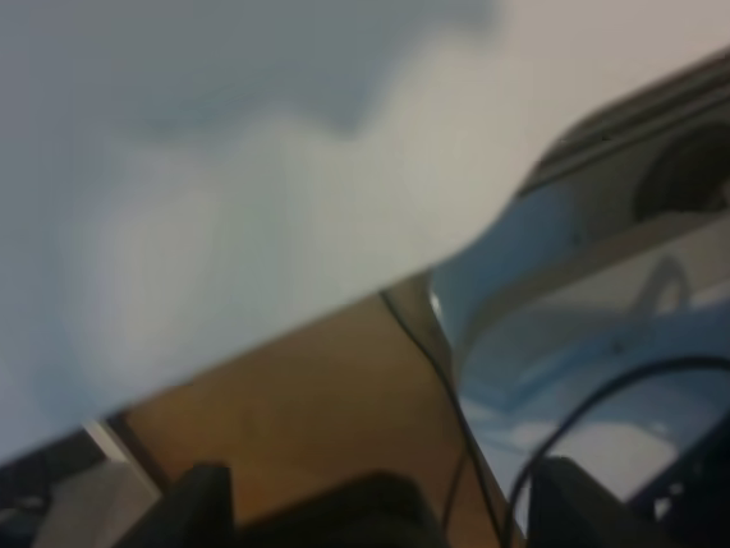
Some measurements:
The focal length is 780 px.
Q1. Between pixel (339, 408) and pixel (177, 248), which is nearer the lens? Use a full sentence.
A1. Out of pixel (177, 248) and pixel (339, 408), closest to the camera is pixel (177, 248).

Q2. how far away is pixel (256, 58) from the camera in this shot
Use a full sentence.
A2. The camera is separated from pixel (256, 58) by 22.8 centimeters.

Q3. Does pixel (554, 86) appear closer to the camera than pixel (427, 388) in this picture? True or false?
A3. True

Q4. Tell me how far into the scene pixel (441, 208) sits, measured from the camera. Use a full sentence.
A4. Pixel (441, 208) has a depth from the camera of 24.5 centimeters.

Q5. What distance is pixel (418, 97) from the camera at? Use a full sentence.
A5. Pixel (418, 97) appears at a camera distance of 23.3 centimeters.

